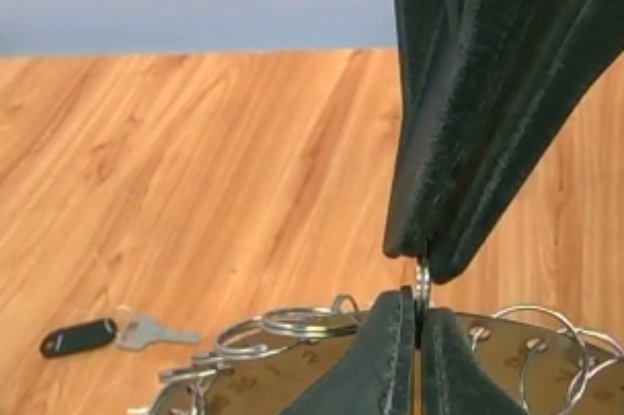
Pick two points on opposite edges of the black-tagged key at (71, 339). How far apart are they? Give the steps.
Real span ≈ 4.9 cm
Endpoints: (39, 348), (117, 328)
Apparent span = √((117 − 39)² + (348 − 328)²) = 81 px
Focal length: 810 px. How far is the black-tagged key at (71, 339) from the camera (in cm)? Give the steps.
Depth = focal length × real span / apparent span = 810 × 4.9 / 81 = 49.0 cm
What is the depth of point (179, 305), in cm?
50.5
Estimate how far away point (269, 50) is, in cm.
79.2
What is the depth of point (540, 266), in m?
0.493
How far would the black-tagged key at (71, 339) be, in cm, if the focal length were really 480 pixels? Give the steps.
Depth = focal length × real span / apparent span = 480 × 4.9 / 81 = 29.0 cm
